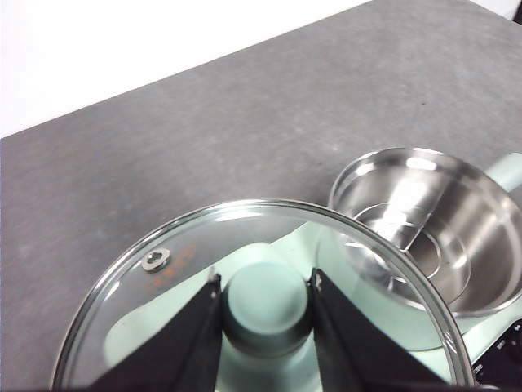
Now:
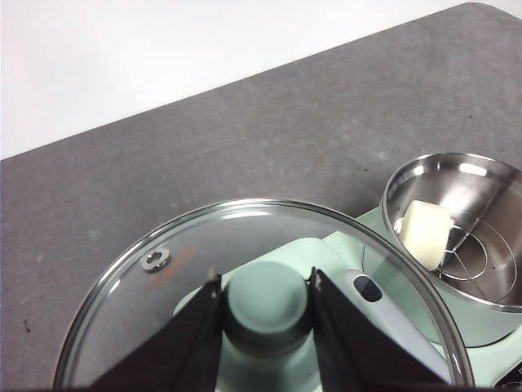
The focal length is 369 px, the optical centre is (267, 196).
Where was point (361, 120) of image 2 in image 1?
[314, 111]
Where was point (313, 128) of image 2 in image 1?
[264, 121]
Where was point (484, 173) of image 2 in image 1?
[432, 167]
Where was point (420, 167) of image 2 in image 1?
[368, 164]
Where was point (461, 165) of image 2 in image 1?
[408, 160]
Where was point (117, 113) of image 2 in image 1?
[47, 112]
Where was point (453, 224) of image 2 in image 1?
[406, 221]
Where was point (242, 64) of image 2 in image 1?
[186, 53]
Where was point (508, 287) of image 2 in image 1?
[462, 285]
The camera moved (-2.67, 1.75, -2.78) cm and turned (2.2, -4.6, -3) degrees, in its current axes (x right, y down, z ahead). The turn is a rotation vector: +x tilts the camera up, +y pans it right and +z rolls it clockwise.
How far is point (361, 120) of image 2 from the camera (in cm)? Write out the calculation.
Same point in image 1: (314, 111)
Lens distortion: small
With the camera's turn undone = (314, 111) rotated by (-2.2, 4.6, 3) degrees = (348, 128)
Shift in x = 348 − 361 = -13 px
Pixels from centre = 348 − 267 = 81 px
Depth = (focal length × move right − pixels from centre × move ahead) / shift = (369 × (-2.67) − 81 × (-2.78)) / (-13) = (-985.23 − (-225.18)) / (-13) = -760.05 / (-13) = 58.5 cm
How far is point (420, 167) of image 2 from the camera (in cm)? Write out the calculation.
Same point in image 1: (368, 164)
Lens distortion: small
With the camera's turn undone = (368, 164) rotated by (-2.2, 4.6, 3) degrees = (402, 184)
Shift in x = 402 − 420 = -18 px
Pixels from centre = 402 − 267 = 135 px
Depth = (focal length × move right − pixels from centre × move ahead) / shift = (369 × (-2.67) − 135 × (-2.78)) / (-18) = (-985.23 − (-375.3)) / (-18) = -609.93 / (-18) = 33.9 cm
